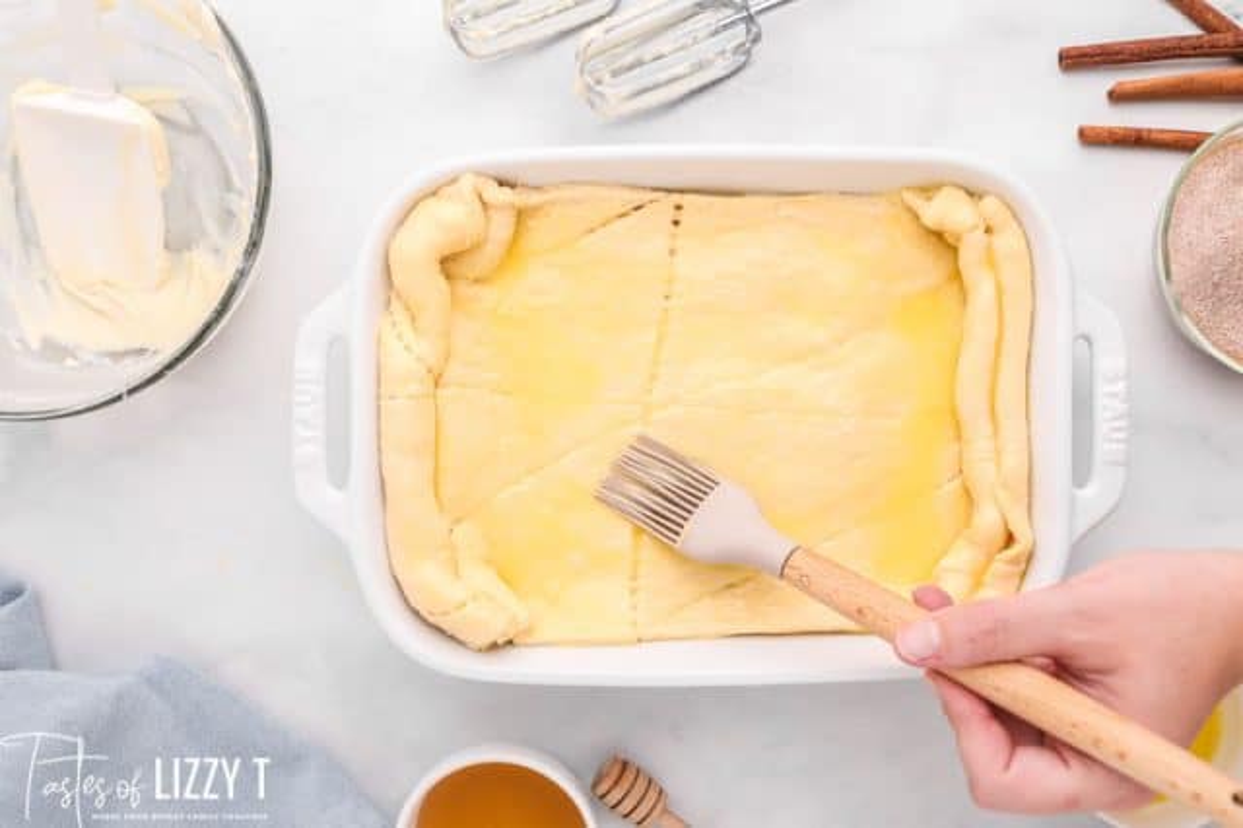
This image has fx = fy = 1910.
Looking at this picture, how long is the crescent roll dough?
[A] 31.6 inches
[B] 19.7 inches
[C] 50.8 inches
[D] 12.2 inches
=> D
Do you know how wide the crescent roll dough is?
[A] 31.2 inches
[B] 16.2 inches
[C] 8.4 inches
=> C
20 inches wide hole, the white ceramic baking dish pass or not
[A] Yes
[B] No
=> A
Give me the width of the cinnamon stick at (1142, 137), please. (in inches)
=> 0.3 inches.
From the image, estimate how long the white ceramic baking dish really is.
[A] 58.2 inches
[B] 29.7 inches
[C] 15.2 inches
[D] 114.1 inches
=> C
